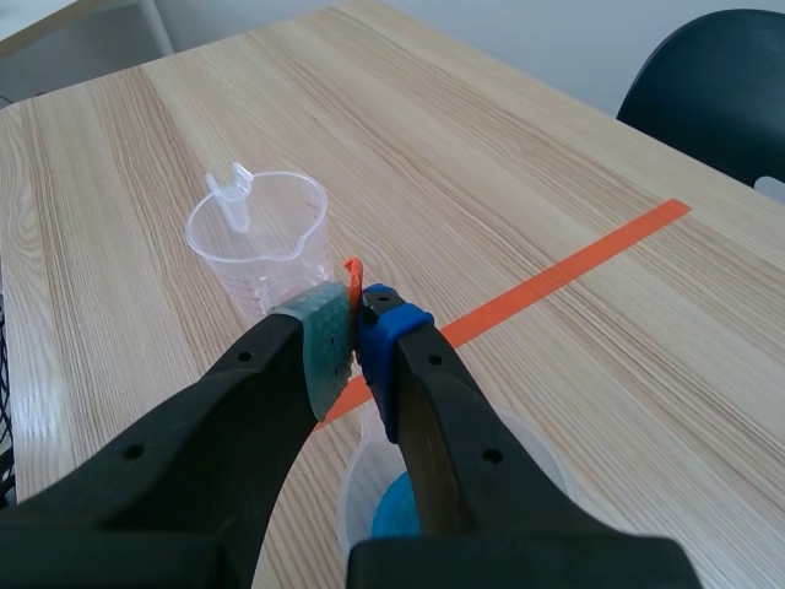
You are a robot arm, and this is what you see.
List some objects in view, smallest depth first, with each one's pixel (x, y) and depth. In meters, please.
- blue round object: [395, 514], 0.254 m
- clear plastic bowl: [375, 463], 0.289 m
- orange tape strip: [531, 291], 0.364 m
- clear plastic measuring cup: [264, 236], 0.369 m
- dark green chair: [713, 91], 0.496 m

